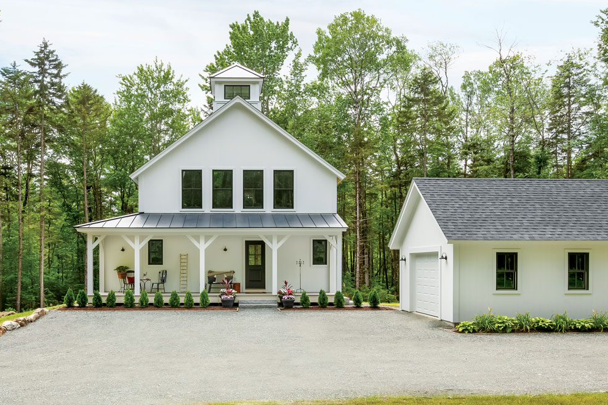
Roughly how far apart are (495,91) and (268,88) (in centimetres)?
1412

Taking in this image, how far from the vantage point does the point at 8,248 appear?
109 ft

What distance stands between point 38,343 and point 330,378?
761cm

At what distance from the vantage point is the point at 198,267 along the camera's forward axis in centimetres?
2296

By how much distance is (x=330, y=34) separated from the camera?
3334 centimetres

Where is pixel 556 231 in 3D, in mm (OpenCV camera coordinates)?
(7237, 831, 16210)

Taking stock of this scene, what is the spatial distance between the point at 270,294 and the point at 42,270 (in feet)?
44.3

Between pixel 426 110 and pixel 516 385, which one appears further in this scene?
pixel 426 110

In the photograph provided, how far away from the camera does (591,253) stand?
1633 cm

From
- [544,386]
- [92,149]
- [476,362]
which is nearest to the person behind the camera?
[544,386]

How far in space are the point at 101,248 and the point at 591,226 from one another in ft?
55.8

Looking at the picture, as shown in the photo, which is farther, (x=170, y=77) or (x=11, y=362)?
(x=170, y=77)

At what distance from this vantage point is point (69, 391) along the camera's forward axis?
348 inches

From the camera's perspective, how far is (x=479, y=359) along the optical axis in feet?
36.4

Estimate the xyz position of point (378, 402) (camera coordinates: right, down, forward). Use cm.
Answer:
(102, 270, 786)

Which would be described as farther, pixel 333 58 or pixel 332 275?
pixel 333 58

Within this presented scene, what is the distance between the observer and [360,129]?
31437 millimetres

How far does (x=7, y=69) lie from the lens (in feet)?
107

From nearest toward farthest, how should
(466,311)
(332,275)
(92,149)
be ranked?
(466,311) < (332,275) < (92,149)

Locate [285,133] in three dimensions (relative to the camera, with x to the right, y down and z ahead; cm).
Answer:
(-70, -274, 2287)

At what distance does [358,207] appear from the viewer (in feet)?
99.5

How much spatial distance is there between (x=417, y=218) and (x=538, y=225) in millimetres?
4115

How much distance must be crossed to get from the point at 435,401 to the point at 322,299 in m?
12.2
